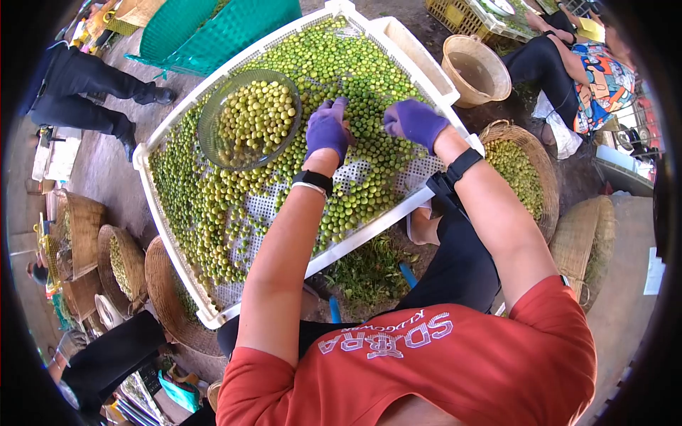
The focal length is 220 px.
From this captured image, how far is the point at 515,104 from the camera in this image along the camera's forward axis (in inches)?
28.93

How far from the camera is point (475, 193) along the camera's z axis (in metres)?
0.272

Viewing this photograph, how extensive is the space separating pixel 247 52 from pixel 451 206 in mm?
623

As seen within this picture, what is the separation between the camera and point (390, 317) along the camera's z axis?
29.7 cm

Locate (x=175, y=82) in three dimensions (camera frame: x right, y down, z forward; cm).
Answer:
(-93.3, -71.9, 81.7)

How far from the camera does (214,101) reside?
0.427 m

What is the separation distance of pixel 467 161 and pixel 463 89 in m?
0.573

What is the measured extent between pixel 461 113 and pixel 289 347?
3.198 feet

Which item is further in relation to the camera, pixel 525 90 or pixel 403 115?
pixel 525 90

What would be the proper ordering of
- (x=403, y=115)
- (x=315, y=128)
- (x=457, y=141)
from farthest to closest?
(x=315, y=128), (x=403, y=115), (x=457, y=141)

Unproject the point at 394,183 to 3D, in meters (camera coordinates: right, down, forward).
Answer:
(0.120, -0.053, 0.456)

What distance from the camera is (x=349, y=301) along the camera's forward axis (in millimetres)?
775

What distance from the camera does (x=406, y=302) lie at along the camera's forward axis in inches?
18.46

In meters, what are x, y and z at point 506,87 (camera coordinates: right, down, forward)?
(0.648, -0.465, 0.552)

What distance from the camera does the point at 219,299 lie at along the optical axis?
1.576 feet

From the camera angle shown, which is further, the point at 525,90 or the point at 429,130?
the point at 525,90

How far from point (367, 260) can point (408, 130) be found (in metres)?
0.524

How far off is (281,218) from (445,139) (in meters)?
0.272

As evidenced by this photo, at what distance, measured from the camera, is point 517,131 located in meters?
0.587

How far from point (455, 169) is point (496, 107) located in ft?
2.814

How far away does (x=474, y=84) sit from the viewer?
650 millimetres

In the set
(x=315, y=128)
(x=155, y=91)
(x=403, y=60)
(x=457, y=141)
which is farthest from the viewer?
(x=155, y=91)

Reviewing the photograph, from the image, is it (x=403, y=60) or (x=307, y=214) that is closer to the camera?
(x=307, y=214)
